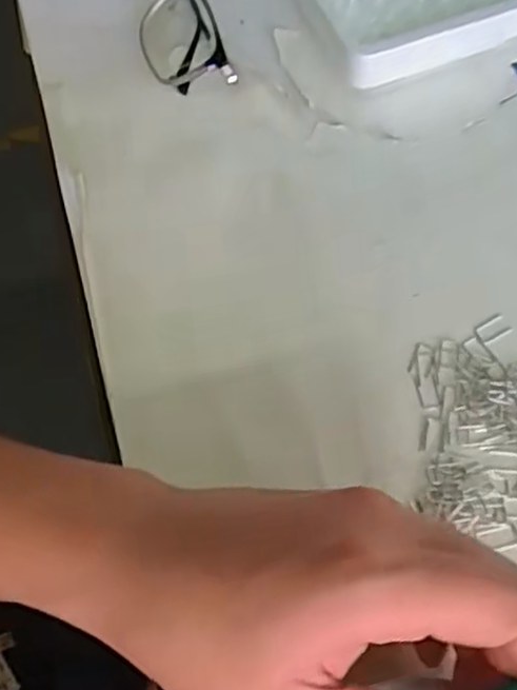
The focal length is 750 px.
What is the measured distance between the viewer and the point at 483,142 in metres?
0.37

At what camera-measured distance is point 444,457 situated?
0.30m

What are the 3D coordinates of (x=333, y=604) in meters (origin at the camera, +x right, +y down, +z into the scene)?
(0.019, 0.067, 0.189)

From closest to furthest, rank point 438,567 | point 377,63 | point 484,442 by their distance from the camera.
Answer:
point 438,567
point 484,442
point 377,63

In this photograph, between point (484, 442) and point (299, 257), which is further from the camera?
point (299, 257)

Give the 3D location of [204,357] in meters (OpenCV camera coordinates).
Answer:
(-0.023, 0.006, 0.324)

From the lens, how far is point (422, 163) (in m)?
0.36

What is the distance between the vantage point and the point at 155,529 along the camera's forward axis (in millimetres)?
229

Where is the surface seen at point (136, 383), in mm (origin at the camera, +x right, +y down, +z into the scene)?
(-51, 17, 317)

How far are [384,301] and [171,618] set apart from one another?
0.578 ft

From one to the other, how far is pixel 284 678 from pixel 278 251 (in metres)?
0.20

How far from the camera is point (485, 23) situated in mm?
370

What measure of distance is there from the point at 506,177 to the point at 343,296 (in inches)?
4.03

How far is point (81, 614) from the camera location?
22.2cm

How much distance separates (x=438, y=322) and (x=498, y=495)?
79 mm

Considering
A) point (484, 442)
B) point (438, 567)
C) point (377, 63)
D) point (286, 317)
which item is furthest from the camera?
point (377, 63)

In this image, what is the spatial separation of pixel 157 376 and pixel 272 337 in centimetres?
5.2

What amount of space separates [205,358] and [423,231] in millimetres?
116

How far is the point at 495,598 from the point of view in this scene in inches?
7.37

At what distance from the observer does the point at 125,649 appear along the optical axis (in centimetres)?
21.8

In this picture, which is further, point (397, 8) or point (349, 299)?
point (397, 8)

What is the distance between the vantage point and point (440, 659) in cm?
24.4

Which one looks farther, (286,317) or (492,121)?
(492,121)
